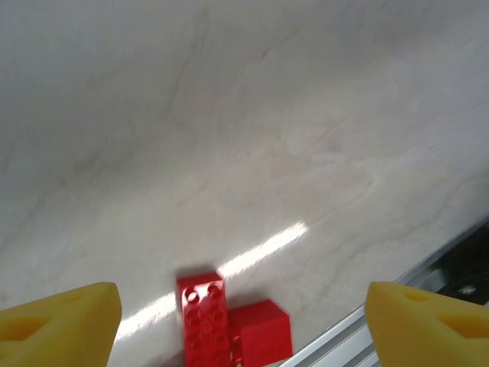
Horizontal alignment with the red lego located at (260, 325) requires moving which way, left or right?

right

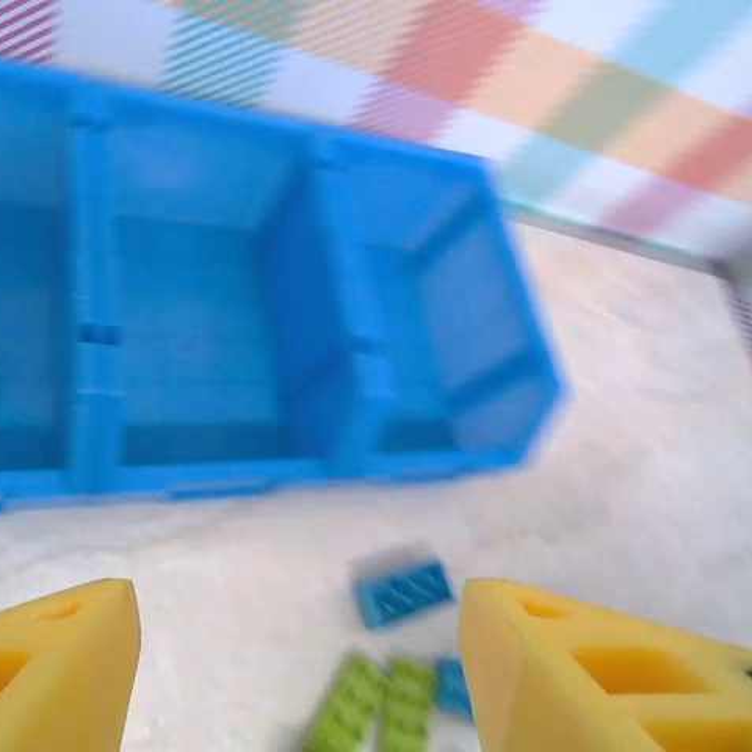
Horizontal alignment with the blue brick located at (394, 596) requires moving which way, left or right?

right

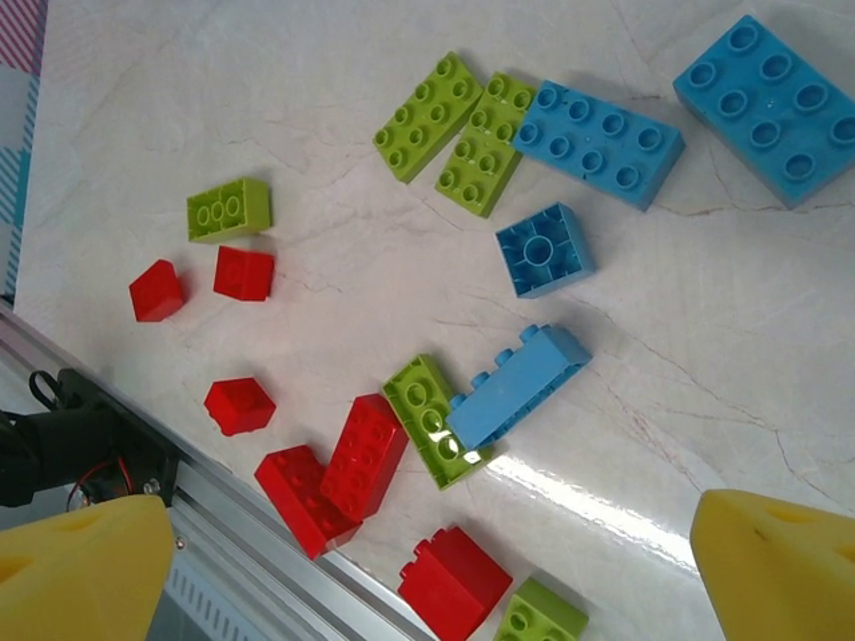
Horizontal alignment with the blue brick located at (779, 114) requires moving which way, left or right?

right

